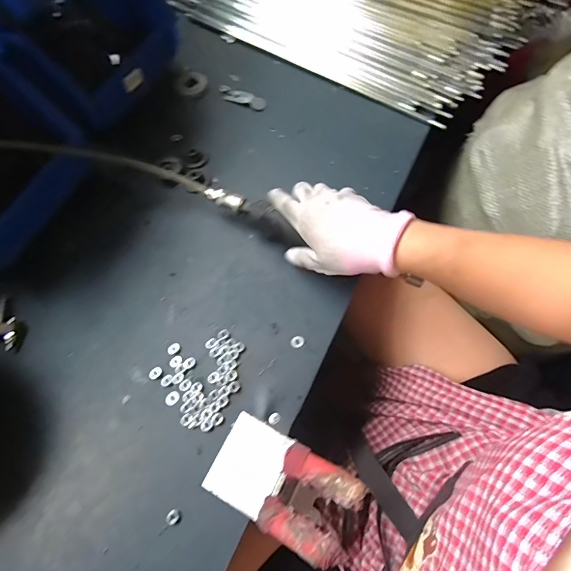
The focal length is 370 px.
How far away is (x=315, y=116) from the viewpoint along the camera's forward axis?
52.5 centimetres

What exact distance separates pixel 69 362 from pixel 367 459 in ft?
1.134

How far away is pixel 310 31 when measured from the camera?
563 mm

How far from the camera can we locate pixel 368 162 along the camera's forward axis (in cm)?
49.8

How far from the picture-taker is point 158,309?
0.425m

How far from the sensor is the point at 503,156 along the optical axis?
47.6 centimetres

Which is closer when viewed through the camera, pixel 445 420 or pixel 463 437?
pixel 463 437

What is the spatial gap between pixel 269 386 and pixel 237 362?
0.042 metres

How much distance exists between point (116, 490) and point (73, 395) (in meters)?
0.109

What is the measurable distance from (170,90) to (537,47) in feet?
2.138

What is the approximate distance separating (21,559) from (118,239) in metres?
0.330

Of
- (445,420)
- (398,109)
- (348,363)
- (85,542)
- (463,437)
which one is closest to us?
(85,542)

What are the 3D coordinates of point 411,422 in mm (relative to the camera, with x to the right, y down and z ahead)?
(158, 172, 461)

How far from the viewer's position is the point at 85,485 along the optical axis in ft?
1.168

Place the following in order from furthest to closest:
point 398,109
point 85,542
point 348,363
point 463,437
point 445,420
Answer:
1. point 348,363
2. point 398,109
3. point 445,420
4. point 463,437
5. point 85,542

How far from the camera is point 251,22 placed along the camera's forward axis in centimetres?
59.4

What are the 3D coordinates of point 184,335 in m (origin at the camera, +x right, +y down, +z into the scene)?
(-0.112, 0.055, 0.411)

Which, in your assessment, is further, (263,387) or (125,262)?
(125,262)

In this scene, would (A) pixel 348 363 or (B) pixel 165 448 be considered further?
(A) pixel 348 363

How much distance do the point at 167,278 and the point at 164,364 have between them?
0.103 meters

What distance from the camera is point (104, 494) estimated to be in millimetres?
351

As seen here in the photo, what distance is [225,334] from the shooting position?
0.407 meters

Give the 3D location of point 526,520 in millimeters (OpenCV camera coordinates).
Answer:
(119, 116, 182)
